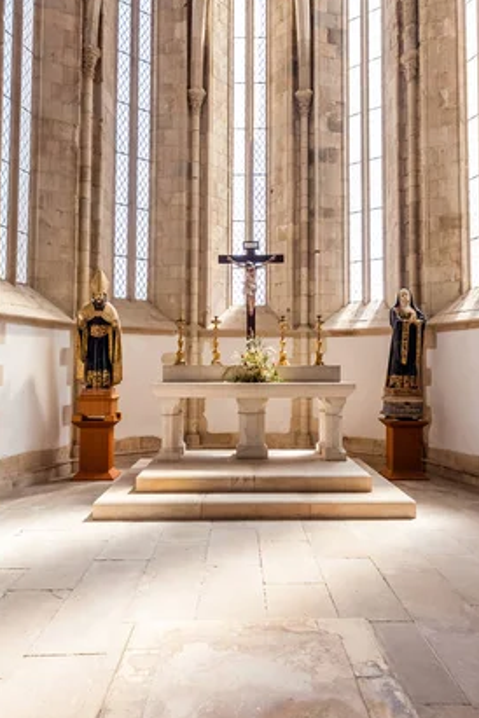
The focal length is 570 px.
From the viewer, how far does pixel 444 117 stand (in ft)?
28.9

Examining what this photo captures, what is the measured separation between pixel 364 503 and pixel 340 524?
0.41 meters

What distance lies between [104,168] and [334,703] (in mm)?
9083

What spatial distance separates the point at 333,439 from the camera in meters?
7.52

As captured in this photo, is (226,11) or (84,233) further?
(226,11)

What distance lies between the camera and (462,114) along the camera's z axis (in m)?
8.67

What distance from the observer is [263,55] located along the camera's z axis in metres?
11.6

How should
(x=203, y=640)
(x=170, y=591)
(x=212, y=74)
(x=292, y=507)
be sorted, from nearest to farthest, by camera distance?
(x=203, y=640) → (x=170, y=591) → (x=292, y=507) → (x=212, y=74)

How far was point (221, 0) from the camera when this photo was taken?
1135cm

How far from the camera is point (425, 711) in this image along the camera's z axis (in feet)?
8.19

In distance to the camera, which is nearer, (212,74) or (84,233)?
(84,233)

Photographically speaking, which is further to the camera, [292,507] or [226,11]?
[226,11]

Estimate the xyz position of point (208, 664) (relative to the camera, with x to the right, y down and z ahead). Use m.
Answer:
(-0.14, 1.47, 2.78)

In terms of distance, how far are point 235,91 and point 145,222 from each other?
3.43 metres

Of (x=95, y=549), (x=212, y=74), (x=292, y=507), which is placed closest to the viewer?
(x=95, y=549)

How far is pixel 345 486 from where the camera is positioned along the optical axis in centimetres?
634

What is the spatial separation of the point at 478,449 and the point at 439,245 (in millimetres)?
3273

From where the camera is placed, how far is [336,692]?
2.50 metres

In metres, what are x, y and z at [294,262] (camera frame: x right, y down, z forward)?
(1.07, -1.86, 10.84)

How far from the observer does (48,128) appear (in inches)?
353

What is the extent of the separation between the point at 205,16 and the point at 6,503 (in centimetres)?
937

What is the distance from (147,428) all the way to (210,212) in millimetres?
4326

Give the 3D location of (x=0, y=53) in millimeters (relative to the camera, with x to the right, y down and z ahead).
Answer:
(-3237, -4163, 7696)
